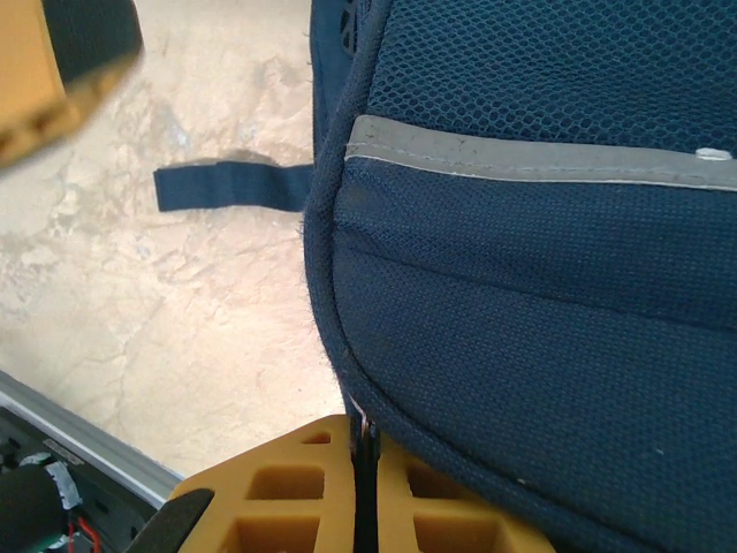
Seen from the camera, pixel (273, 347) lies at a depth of 9.9 inches.
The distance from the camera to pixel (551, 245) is 3.3 inches.
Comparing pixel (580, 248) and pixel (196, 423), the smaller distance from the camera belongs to pixel (580, 248).
